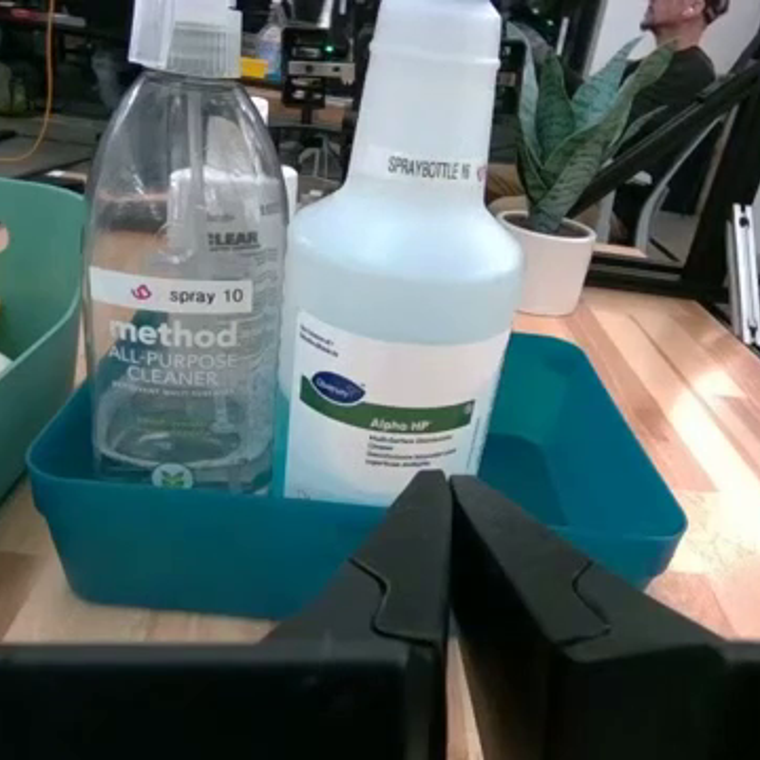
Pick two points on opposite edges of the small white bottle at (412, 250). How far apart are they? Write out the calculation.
Actual size ≈ 7.8 cm
Endpoints: (290, 242), (519, 258)
Size in pixels = √((519 − 290)² + (258 − 242)²) = 230 px
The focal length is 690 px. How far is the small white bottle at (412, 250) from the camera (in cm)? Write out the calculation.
Distance from the camera = focal length × actual size ÷ size in pixels = 690 × 7.8 ÷ 230 = 23.4 cm
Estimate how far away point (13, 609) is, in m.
0.27
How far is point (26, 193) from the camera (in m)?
0.36
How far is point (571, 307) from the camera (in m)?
0.66
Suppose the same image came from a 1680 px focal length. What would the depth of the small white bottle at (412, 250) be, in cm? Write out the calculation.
Distance from the camera = focal length × actual size ÷ size in pixels = 1680 × 7.8 ÷ 230 = 57.0 cm
